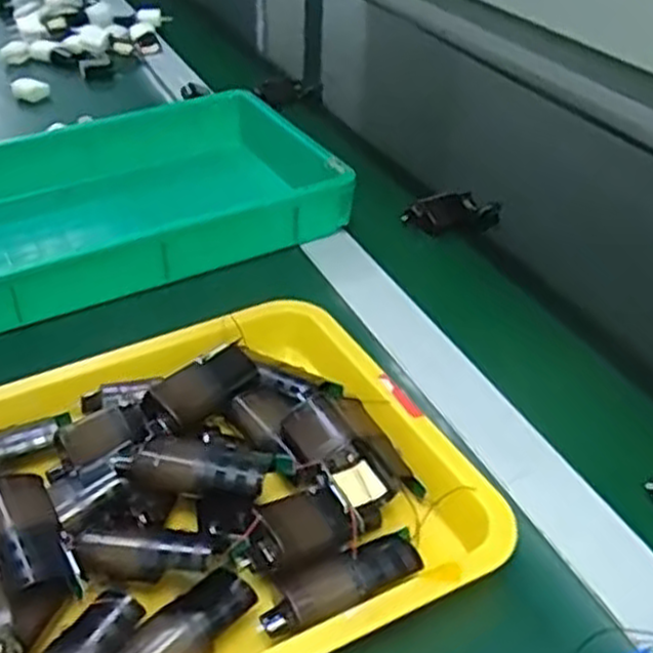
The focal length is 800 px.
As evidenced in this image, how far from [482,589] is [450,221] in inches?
17.18

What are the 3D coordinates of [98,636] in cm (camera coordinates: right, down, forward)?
(-11.2, 15.2, 39.6)

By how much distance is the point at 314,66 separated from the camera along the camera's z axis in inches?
70.73

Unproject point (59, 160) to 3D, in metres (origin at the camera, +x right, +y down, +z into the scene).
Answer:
(-0.277, -0.173, 0.808)

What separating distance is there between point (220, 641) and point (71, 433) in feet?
0.535

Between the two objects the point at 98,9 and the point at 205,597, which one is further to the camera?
the point at 98,9

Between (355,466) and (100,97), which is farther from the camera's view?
(100,97)

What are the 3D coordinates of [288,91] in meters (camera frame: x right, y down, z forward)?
(-0.051, -0.316, 1.061)

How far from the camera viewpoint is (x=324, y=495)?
464mm

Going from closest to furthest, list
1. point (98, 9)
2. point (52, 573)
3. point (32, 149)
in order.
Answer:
point (52, 573)
point (32, 149)
point (98, 9)

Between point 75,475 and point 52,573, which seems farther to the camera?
point 75,475

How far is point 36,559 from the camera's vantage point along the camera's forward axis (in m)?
0.402

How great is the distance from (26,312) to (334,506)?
0.313m

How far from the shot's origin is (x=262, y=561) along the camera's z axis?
430 mm

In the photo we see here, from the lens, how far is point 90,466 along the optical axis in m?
0.484

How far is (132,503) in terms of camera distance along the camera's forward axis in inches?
18.40

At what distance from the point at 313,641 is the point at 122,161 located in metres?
0.599

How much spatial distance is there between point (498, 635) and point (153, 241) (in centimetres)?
38.4

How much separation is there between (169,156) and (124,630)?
577mm

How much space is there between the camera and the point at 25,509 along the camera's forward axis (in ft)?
1.419

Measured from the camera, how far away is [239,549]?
431 mm

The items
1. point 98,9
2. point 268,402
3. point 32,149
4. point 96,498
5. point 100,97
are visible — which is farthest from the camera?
point 98,9

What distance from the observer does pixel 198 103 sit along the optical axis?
0.842 meters
